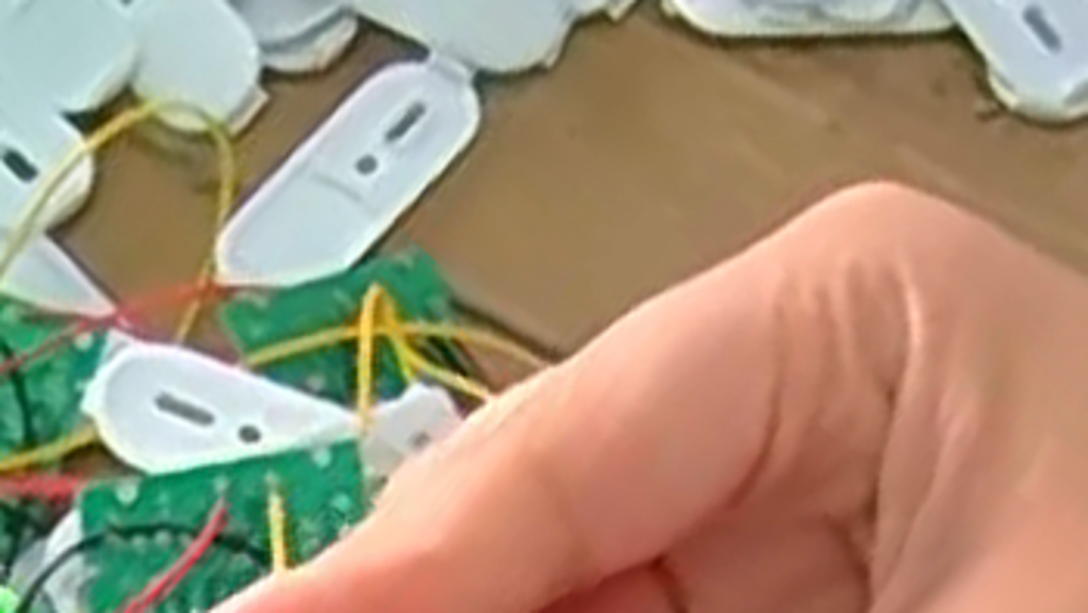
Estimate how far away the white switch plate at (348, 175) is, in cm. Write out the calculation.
Opposite edges: (459, 67), (239, 290)
Physical size: about 4.7 cm
Size in the image = sqrt((459 - 239)^2 + (290 - 67)^2) = 313 px
Focal length: about 2380 px
Depth = focal length * physical size / size in the image = 2380 * 4.7 / 313 = 35.7 cm
